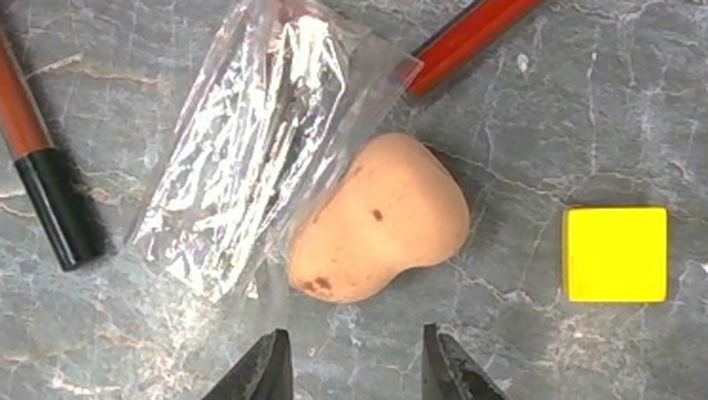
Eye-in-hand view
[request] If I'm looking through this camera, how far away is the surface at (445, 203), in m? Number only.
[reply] 0.216
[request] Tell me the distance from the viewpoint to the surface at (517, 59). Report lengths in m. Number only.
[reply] 0.245
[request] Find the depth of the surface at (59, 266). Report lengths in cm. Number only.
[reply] 26.1
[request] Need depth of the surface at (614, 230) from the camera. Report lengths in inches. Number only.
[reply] 8.5
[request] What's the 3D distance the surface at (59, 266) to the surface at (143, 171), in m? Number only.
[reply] 0.040
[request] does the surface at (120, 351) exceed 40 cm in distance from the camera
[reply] No.
